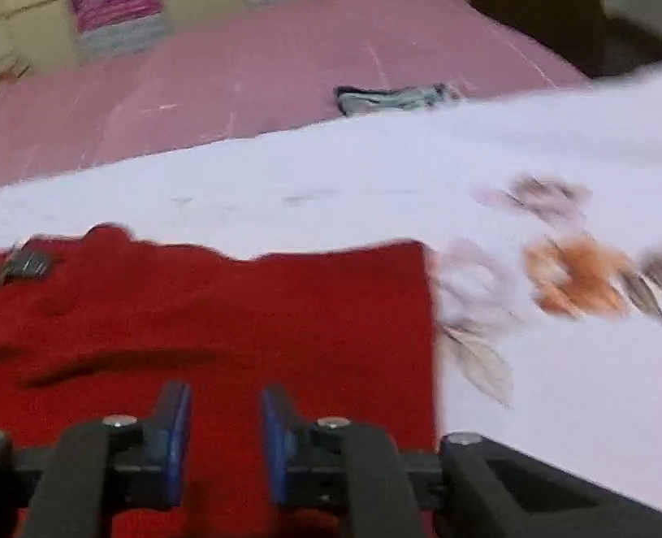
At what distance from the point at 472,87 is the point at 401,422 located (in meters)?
0.96

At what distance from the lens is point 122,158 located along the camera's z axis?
40.87 inches

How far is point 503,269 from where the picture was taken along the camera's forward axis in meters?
0.27

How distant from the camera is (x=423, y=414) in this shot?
175 mm

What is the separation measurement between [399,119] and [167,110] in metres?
0.88

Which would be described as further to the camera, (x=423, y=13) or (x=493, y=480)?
(x=423, y=13)

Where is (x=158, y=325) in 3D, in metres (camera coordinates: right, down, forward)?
(-0.062, 0.021, 0.211)

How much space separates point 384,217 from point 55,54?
250.4cm

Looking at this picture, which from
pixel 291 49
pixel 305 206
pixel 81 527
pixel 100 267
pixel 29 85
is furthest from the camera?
pixel 29 85

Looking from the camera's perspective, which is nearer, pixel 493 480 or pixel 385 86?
pixel 493 480

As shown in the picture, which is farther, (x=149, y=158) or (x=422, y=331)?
(x=149, y=158)

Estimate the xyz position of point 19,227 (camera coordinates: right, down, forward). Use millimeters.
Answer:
(-208, -28, 367)

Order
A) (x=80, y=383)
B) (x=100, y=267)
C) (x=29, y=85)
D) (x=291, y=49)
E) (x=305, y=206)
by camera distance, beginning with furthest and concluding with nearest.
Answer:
1. (x=29, y=85)
2. (x=291, y=49)
3. (x=305, y=206)
4. (x=100, y=267)
5. (x=80, y=383)

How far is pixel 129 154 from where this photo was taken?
1035 mm

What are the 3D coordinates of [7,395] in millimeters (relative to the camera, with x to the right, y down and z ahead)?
(-117, 48, 196)

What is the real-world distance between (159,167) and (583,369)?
1.006ft

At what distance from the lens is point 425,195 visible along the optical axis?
32.8cm

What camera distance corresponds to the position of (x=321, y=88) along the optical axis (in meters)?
1.13

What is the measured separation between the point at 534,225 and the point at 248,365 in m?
0.17

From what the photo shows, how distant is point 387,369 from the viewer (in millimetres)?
190

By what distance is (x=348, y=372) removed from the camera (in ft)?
0.62

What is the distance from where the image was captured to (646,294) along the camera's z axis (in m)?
0.24

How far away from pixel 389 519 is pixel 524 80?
107.2cm
